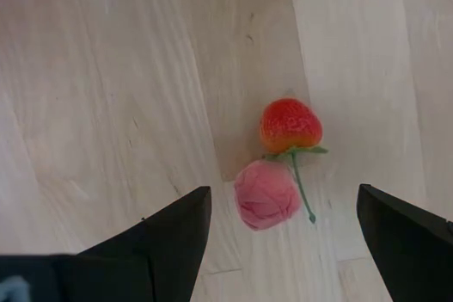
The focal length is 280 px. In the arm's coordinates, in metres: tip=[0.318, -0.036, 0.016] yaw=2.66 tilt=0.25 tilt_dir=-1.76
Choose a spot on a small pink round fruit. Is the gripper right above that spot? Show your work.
Small pink round fruit: at (266, 187)
Going straight down, the gripper lands at: (283, 193)
Error right in the picture ≈ -0.008 m
Error up in the picture ≈ 0.002 m
Picture right, in the arm's axes = (cos(yaw), sin(yaw)) = (cos(2.66), sin(2.66)) = (-0.886, 0.463)
Picture up, in the arm's axes = (-sin(yaw), cos(yaw)) = (-0.463, -0.886)
Move = error right · picture right + error up · picture up = -0.008 · (-0.886, 0.463) + 0.002 · (-0.463, -0.886) = (0.006, -0.005) m
Goal = tip + move = (0.318, -0.036) + (0.006, -0.005) = (0.324, -0.041) m
Length of the move = √(0.006² + (-0.005)²) = 0.008 m
Lined up (within 0.02 m)? 0.008 < 0.02, so yes
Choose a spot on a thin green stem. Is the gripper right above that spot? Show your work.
Thin green stem: at (294, 157)
Going straight down, the gripper lands at: (283, 193)
Error right in the picture ≈ 0.005 m
Error up in the picture ≈ 0.013 m
Picture right, in the arm's axes = (cos(yaw), sin(yaw)) = (cos(2.66), sin(2.66)) = (-0.886, 0.463)
Picture up, in the arm's axes = (-sin(yaw), cos(yaw)) = (-0.463, -0.886)
Move = error right · picture right + error up · picture up = 0.005 · (-0.886, 0.463) + 0.013 · (-0.463, -0.886) = (-0.010, -0.009) m
Goal = tip + move = (0.318, -0.036) + (-0.010, -0.009) = (0.308, -0.045) m
Length of the move = √((-0.010)² + (-0.009)²) = 0.013 m
Lined up (within 0.02 m)? 0.013 < 0.02, so yes
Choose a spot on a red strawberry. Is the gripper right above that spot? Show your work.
Red strawberry: at (290, 127)
Going straight down, the gripper lands at: (283, 193)
Error right in the picture ≈ 0.002 m
Error up in the picture ≈ 0.026 m
Picture right, in the arm's axes = (cos(yaw), sin(yaw)) = (cos(2.66), sin(2.66)) = (-0.886, 0.463)
Picture up, in the arm's axes = (-sin(yaw), cos(yaw)) = (-0.463, -0.886)
Move = error right · picture right + error up · picture up = 0.002 · (-0.886, 0.463) + 0.026 · (-0.463, -0.886) = (-0.014, -0.022) m
Goal = tip + move = (0.318, -0.036) + (-0.014, -0.022) = (0.304, -0.058) m
Length of the move = √((-0.014)² + (-0.022)²) = 0.026 m
Lined up (within 0.02 m)? 0.026 ≥ 0.02, so no
